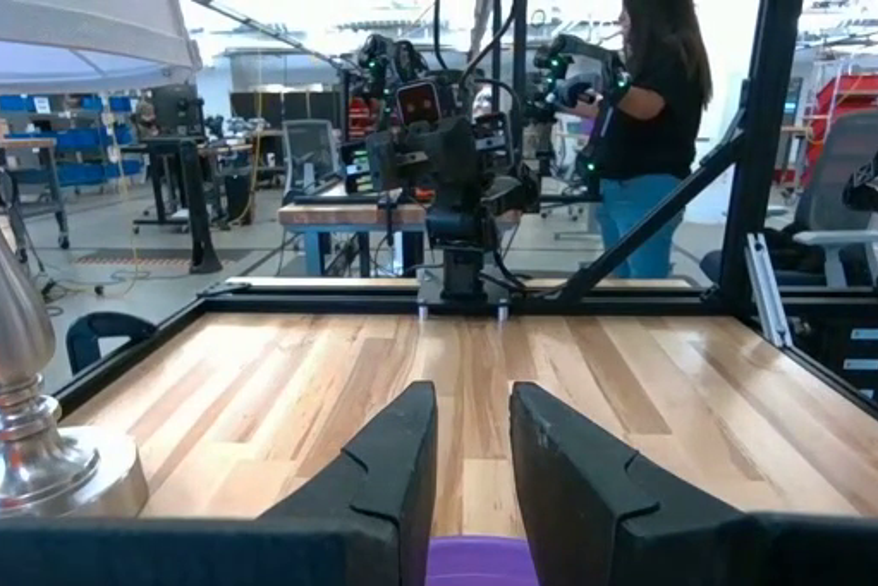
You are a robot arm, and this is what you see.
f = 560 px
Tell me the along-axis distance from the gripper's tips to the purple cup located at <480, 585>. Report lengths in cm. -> Close to 4.6 cm.
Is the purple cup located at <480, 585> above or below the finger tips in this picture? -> In the picture, the purple cup located at <480, 585> is below the finger tips.
